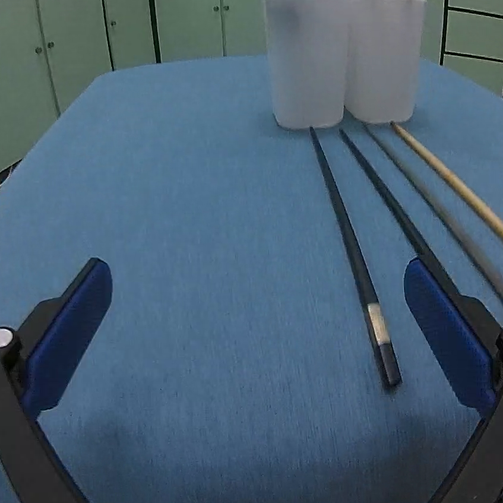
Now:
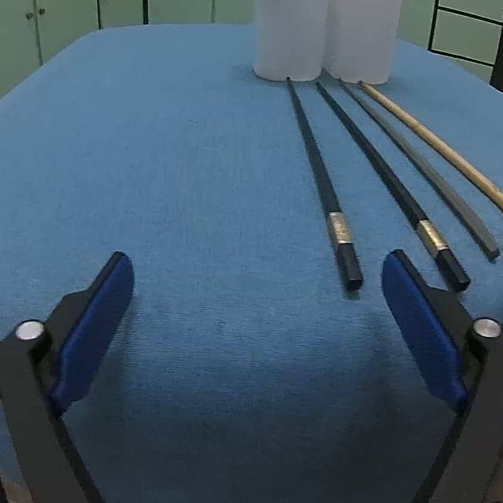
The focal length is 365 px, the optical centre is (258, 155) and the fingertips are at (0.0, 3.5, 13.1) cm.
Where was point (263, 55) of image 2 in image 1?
[283, 105]
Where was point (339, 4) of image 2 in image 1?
[358, 43]
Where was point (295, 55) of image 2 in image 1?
[316, 102]
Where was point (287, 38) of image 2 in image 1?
[307, 85]
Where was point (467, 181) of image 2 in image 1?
[499, 241]
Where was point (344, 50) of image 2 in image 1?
[366, 90]
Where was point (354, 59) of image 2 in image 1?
[377, 99]
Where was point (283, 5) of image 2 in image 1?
[300, 51]
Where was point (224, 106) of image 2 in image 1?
[248, 169]
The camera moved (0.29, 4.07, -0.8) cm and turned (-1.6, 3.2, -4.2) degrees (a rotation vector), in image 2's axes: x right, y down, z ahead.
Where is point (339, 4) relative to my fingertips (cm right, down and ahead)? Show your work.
Same point in image 1: (358, 43)
Lens distortion: too large to triangulate
Depth by eye ≈ 31.4 cm
Right of the camera ≈ 7.6 cm
Down from the camera ≈ -14.1 cm
From the fingertips = (right, down, depth) - fingertips = (7.6, -14.1, 31.4) - (0.0, 3.5, 13.1) = (7.6, -17.6, 18.3) cm
Would the fingertips close on that exact spot? no
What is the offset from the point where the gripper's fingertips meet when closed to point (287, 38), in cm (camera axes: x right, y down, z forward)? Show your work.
Same point in image 1: (307, 85)
Lens distortion: too large to triangulate
Depth by eye ≈ 32.0 cm
Right of the camera ≈ 2.7 cm
Down from the camera ≈ -10.7 cm
From the fingertips = (right, down, depth) - fingertips = (2.7, -10.7, 32.0) - (0.0, 3.5, 13.1) = (2.7, -14.2, 18.9) cm
Would the fingertips close on that exact spot? no
